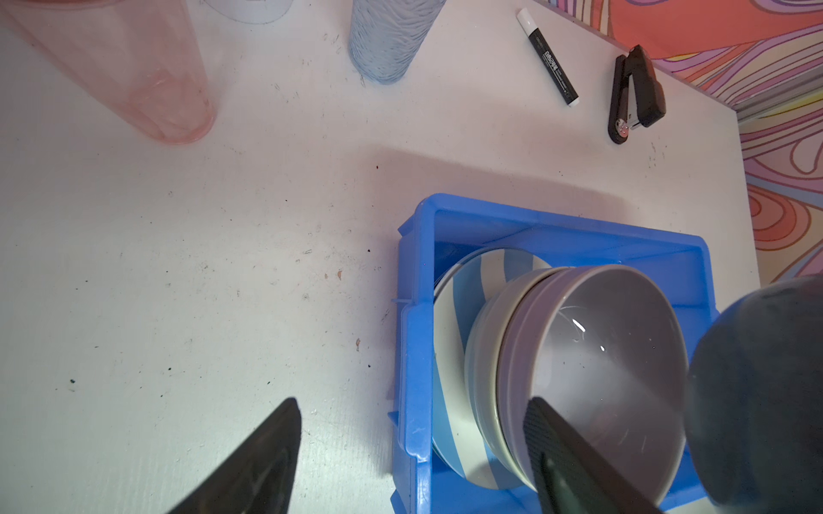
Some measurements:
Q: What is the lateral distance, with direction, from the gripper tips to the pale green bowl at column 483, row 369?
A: 4.8cm right
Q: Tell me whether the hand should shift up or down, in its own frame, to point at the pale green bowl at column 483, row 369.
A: down
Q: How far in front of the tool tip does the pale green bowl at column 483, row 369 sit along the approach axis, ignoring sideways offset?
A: 7.9cm
